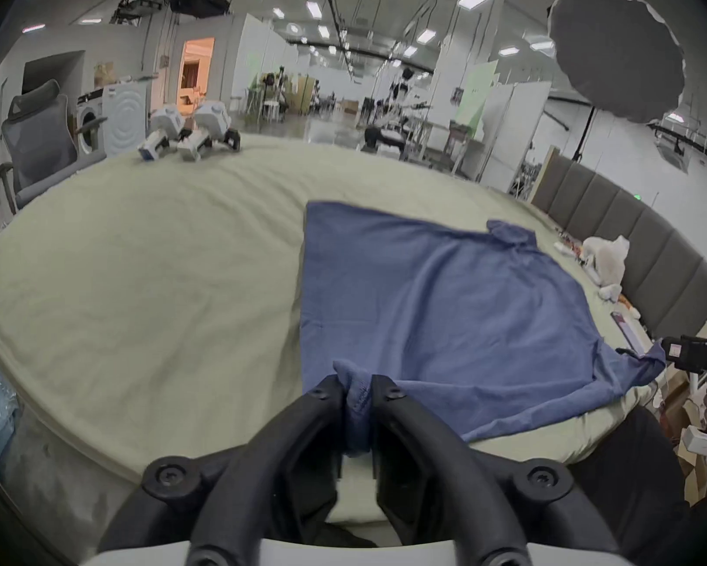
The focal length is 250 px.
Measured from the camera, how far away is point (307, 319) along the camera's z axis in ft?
0.800

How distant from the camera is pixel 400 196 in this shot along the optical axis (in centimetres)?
60.5

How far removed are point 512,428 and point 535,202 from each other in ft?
4.496

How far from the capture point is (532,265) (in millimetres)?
459

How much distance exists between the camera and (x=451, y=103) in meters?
4.411

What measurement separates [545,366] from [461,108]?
15.369 ft

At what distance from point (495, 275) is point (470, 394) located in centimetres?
27.1

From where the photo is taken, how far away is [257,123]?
4.159 metres

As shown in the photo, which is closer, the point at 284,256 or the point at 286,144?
the point at 284,256

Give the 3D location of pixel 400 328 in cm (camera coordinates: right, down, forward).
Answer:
(5.0, 4.9, 25.6)

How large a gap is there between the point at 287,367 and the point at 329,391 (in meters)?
0.123

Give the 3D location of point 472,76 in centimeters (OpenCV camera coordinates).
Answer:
(211.6, -365.1, 301.7)

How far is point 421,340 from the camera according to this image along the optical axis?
255 millimetres

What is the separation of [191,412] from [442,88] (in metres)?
6.498

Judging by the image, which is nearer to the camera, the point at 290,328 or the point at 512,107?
the point at 290,328

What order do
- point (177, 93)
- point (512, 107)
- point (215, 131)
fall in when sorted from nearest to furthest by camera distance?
point (215, 131)
point (512, 107)
point (177, 93)

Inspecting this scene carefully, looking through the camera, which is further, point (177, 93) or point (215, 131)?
point (177, 93)

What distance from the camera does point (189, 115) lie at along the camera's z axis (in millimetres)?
4136

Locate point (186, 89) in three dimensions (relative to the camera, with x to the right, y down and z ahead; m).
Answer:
(-4.587, -5.144, 4.276)

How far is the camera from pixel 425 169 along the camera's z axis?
993 mm

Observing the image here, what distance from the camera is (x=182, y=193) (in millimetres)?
400

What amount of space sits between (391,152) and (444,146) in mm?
2011

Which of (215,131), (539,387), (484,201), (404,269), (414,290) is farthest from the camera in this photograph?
(484,201)
